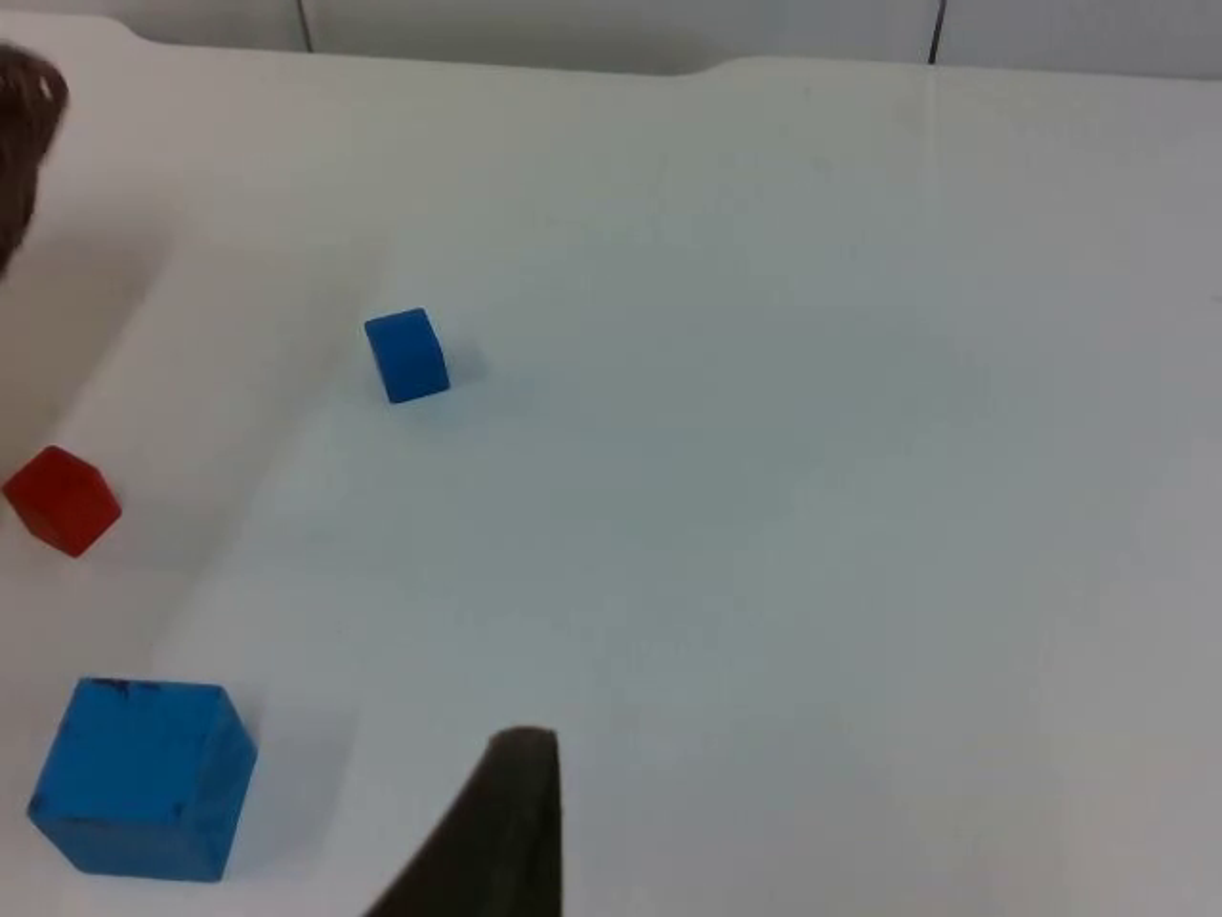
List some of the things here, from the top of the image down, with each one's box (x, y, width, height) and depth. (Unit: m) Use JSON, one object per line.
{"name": "small blue cube", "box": [365, 309, 86, 94], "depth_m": 0.522}
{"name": "red cube", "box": [0, 445, 122, 113], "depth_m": 0.470}
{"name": "small blue cube", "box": [27, 678, 229, 203], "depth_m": 0.371}

